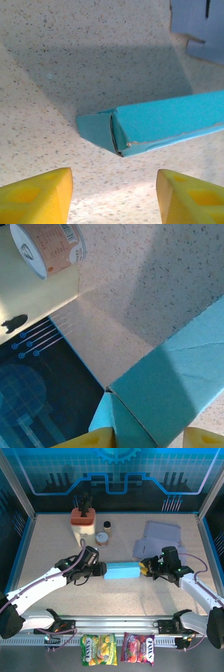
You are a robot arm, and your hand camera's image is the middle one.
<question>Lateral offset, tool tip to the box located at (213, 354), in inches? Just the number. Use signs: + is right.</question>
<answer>+1.0</answer>
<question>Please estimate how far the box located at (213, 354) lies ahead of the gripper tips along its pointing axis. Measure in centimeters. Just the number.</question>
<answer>2.2</answer>
